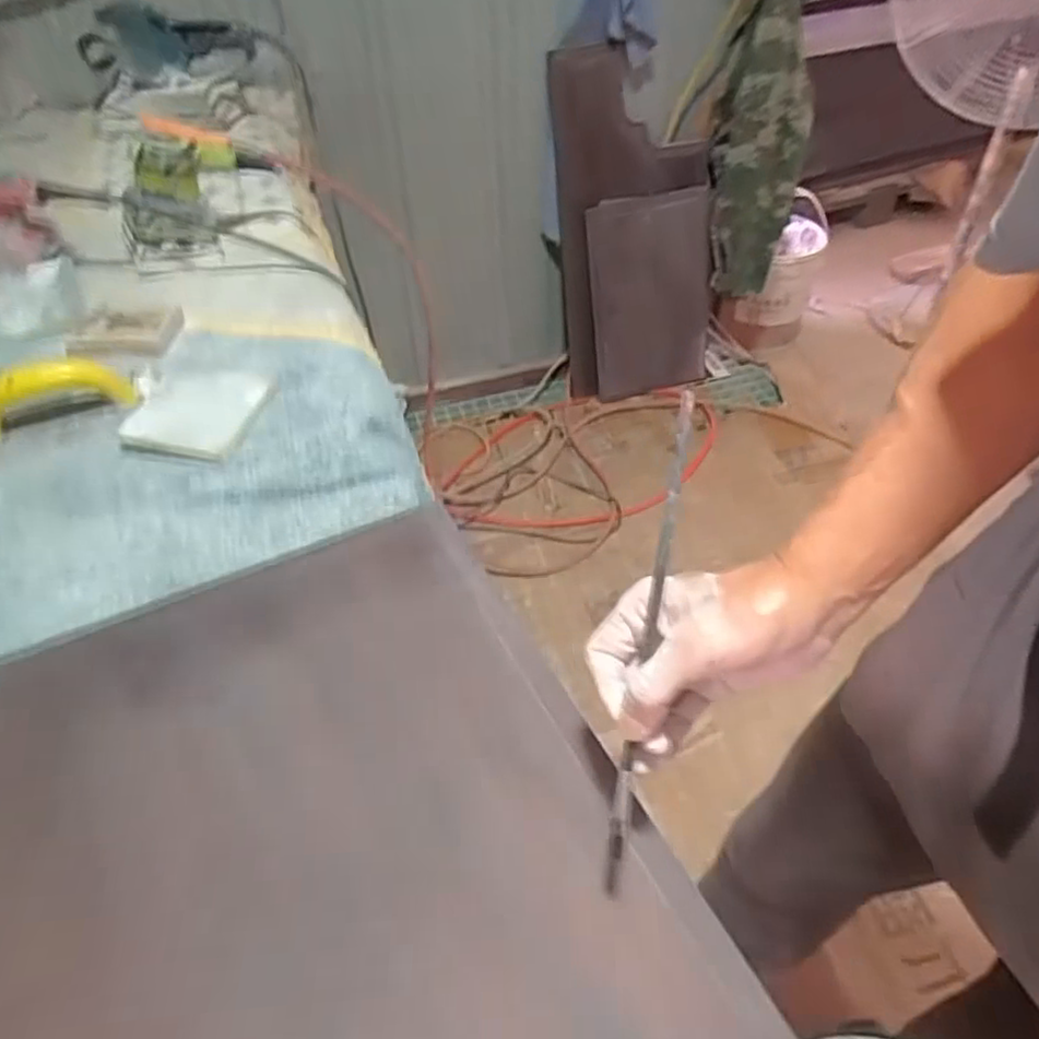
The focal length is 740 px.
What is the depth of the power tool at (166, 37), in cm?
123.0
